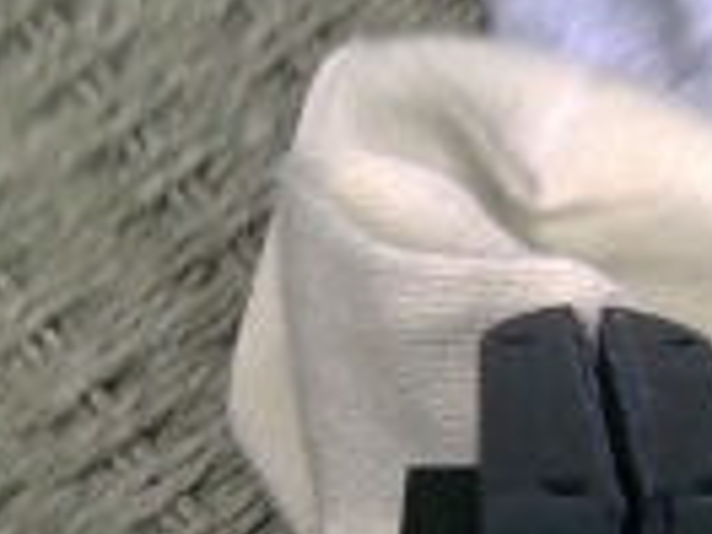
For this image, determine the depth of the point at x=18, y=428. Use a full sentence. The depth of the point at x=18, y=428 is 6.7 inches.
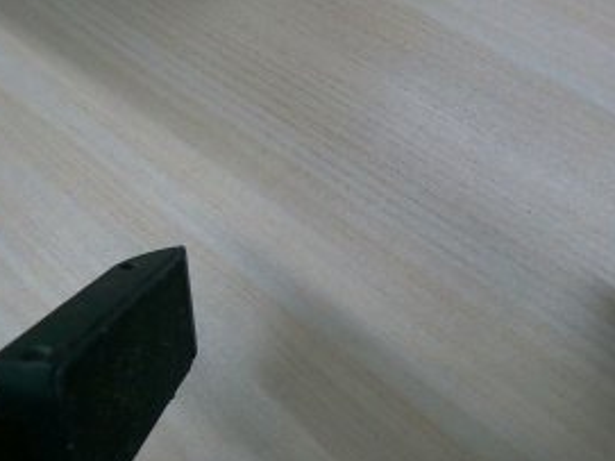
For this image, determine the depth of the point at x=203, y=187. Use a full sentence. The depth of the point at x=203, y=187 is 5.3 inches.
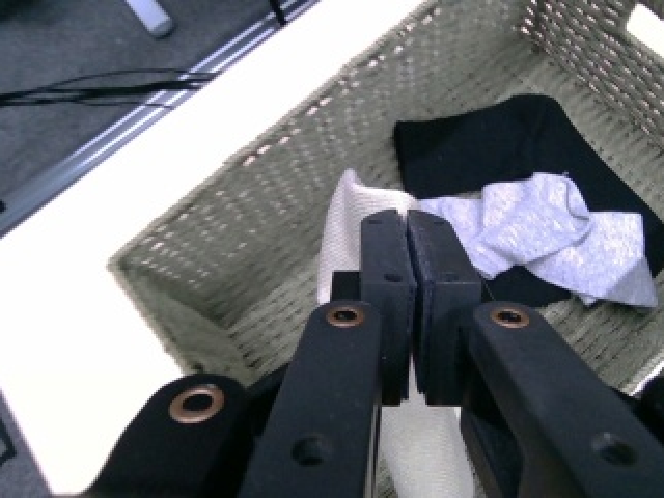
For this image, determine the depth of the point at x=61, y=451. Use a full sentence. The depth of the point at x=61, y=451 is 15.0 inches.
